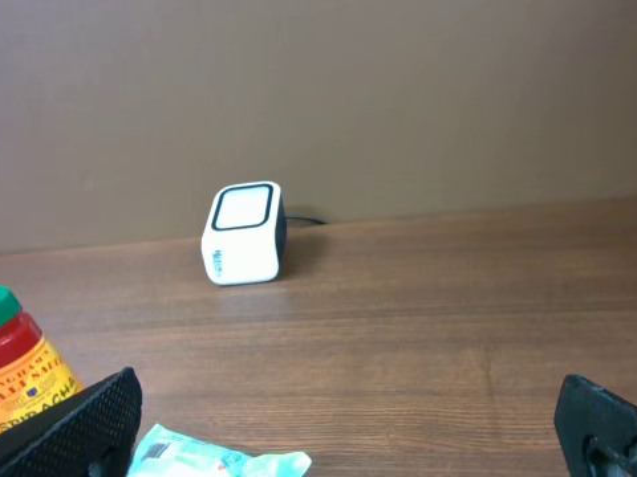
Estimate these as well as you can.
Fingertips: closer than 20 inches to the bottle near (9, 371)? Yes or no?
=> Yes.
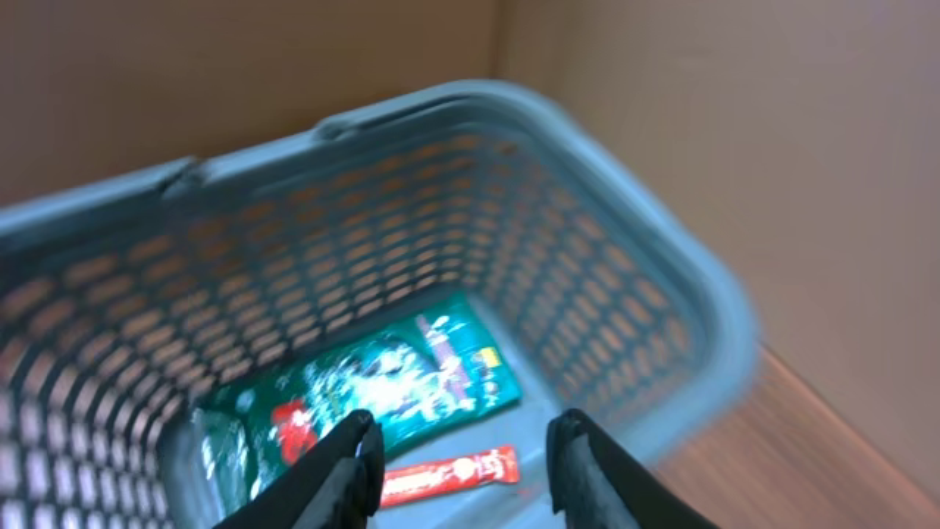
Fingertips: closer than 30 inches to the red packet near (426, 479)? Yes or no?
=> Yes.
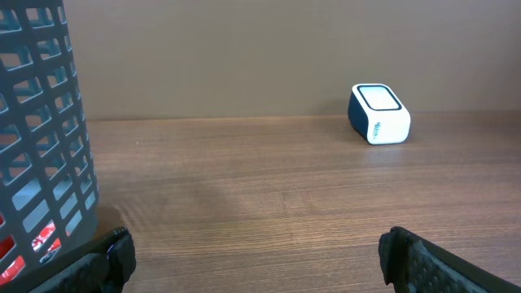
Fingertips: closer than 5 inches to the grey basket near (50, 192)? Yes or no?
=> No.
